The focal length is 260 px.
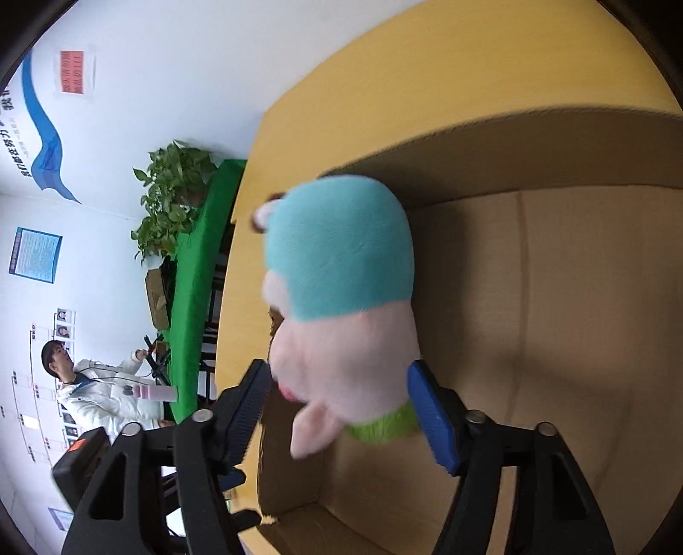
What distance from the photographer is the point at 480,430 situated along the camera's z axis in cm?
6.9

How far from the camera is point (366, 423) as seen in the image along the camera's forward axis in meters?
0.144

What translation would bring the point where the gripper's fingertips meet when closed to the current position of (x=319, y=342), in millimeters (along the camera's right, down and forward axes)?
(-12, -10, 9)

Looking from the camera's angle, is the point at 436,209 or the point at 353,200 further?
the point at 436,209

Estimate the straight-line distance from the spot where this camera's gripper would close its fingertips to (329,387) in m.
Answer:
0.020

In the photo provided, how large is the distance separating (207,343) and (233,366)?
706mm

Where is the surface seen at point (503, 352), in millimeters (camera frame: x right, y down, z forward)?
(107, 39, 145)

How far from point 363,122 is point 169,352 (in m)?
1.368

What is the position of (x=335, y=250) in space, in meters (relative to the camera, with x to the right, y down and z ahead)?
(-0.002, -0.022, 0.137)

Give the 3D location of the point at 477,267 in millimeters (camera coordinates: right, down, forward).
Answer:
(99, -18, 169)

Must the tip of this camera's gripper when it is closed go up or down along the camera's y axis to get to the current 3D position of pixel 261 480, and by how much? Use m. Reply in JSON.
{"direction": "down", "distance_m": 0.135}

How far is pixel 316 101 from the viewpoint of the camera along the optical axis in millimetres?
411

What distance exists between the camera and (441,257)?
0.640ft

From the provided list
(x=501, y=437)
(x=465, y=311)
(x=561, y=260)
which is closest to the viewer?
(x=501, y=437)

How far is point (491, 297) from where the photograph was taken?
15.8 cm

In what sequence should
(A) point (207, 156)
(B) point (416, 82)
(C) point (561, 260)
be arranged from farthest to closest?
(A) point (207, 156) > (B) point (416, 82) > (C) point (561, 260)

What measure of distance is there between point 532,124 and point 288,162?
42.5 cm

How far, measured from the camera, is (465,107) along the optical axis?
0.620 feet

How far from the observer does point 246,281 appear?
47.8cm

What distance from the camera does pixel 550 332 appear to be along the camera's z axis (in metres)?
0.123

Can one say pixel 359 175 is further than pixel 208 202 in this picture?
No

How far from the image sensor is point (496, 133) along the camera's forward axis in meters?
0.110

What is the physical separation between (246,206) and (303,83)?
0.354 meters

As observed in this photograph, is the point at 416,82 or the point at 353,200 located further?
the point at 416,82

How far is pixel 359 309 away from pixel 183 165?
1069 mm

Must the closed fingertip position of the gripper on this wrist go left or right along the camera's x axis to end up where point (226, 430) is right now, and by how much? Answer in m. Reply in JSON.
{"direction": "left", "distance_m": 0.038}

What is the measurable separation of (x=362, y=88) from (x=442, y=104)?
0.558ft
